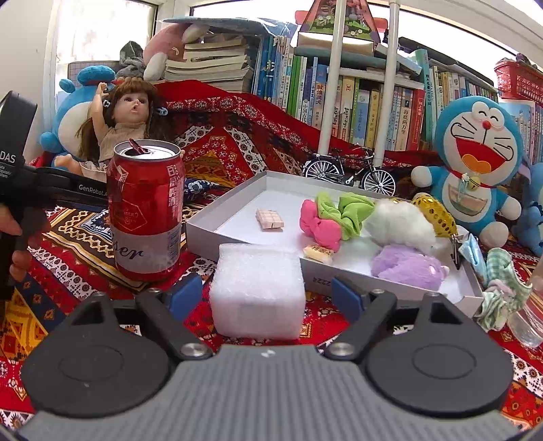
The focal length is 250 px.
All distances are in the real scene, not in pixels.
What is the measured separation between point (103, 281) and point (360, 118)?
0.52 meters

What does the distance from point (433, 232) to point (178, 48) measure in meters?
0.61

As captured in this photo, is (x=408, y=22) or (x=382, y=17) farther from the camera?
(x=408, y=22)

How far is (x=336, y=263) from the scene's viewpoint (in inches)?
10.08

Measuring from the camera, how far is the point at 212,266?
238 mm

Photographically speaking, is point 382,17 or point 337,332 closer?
point 337,332

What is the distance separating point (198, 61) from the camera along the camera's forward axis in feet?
1.50

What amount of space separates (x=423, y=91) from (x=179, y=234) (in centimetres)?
48.5

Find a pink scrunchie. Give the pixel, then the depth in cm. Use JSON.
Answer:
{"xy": [320, 225], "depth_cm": 25.9}

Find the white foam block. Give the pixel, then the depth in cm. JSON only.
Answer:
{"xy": [257, 292], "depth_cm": 15.3}

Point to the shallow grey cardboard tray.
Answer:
(210,227)

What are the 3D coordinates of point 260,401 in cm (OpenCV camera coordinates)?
(-0.2, 3.6, 4.0)

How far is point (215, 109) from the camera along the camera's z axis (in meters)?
0.46

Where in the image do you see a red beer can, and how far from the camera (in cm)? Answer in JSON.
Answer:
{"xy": [146, 210], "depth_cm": 17.6}

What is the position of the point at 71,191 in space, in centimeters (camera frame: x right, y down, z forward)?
(-15.7, -2.0, 15.7)

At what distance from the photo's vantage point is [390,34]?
357 mm

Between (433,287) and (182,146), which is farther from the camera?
(182,146)

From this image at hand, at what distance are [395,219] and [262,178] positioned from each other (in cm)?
23.7

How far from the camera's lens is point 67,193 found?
0.505ft

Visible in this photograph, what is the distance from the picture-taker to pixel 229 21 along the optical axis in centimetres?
36.7

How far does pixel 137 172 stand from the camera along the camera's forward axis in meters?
0.16
